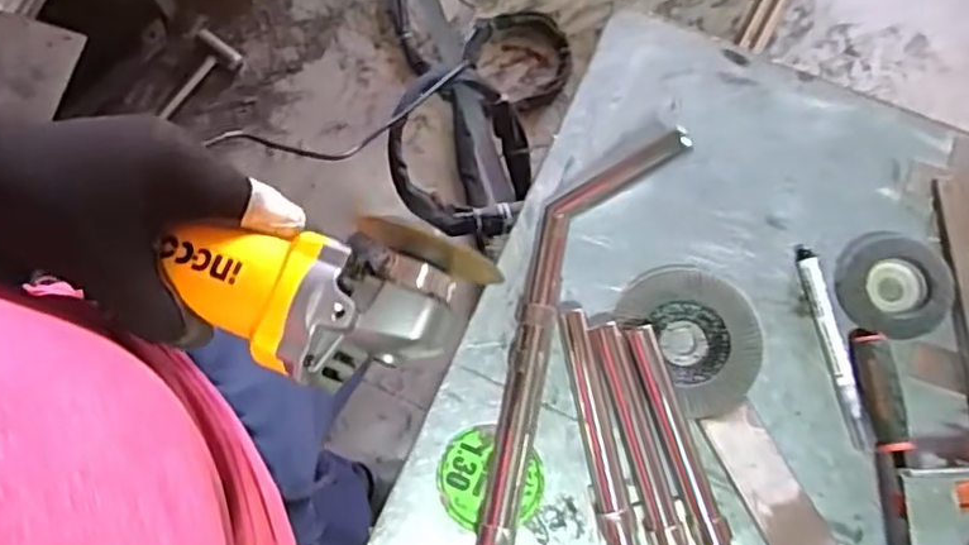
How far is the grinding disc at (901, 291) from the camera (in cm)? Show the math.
Edges: (833, 285), (953, 285)
Real size parallel to the image plane ≈ 7.8 cm
Size in the image = 953 - 833 = 120 px
Focal length ≈ 780 px
Depth = focal length · real size / size in the image = 780 · 7.8 / 120 = 50.7 cm
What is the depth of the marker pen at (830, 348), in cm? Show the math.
Edges: (799, 244), (868, 450)
Real size parallel to the image plane ≈ 14.0 cm
Size in the image = √((868 - 799)² + (450 - 244)²) = 217 px
Depth = focal length · real size / size in the image = 780 · 14.0 / 217 = 50.3 cm
